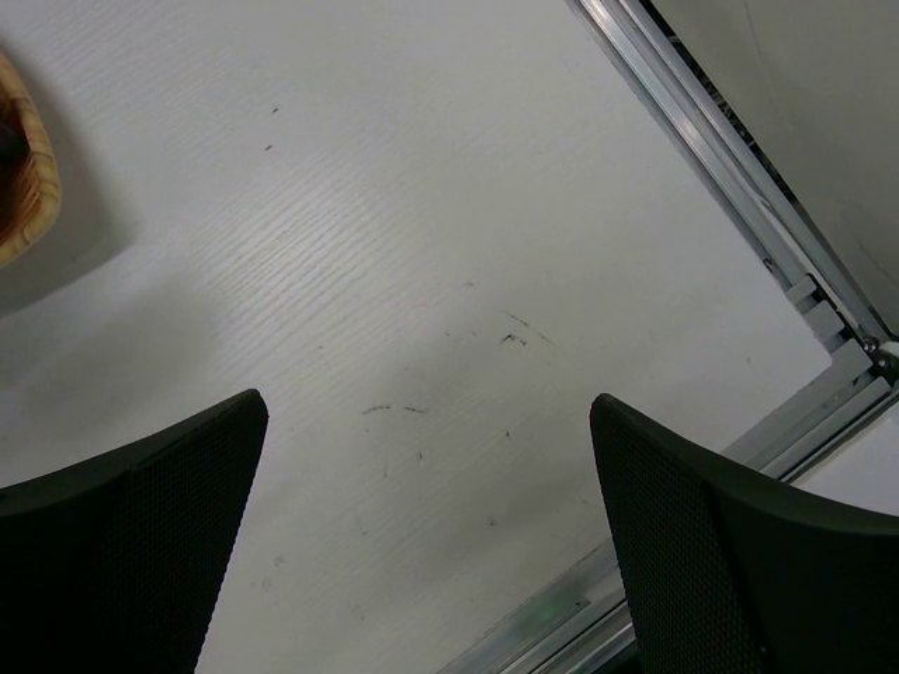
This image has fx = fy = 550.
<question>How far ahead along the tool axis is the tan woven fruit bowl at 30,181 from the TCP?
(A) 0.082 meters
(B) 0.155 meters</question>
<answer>(B)</answer>
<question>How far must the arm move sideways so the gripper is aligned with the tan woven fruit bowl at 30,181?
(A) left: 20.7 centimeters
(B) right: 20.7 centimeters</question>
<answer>(A)</answer>
